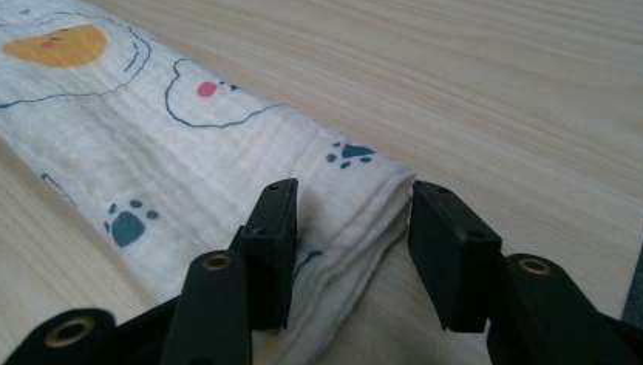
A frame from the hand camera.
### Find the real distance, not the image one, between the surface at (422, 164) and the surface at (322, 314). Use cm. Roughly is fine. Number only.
7

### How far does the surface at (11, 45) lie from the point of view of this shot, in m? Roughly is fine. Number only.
0.16

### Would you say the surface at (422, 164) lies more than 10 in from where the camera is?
nope

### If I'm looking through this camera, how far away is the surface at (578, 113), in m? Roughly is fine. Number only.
0.13

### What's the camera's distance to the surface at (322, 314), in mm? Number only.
84

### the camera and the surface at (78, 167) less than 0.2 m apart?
yep

